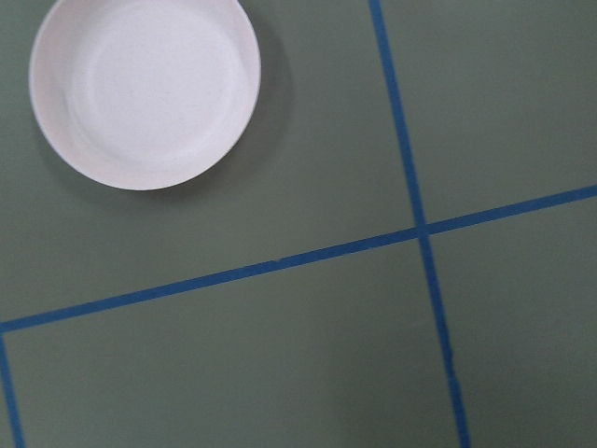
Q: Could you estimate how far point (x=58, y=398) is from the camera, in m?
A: ~0.418 metres.
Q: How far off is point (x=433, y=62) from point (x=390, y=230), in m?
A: ~0.162 metres.
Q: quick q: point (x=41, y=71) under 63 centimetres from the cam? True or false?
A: True.
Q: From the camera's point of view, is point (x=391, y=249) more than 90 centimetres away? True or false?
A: False.
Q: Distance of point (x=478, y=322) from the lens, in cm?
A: ~40.4 centimetres.
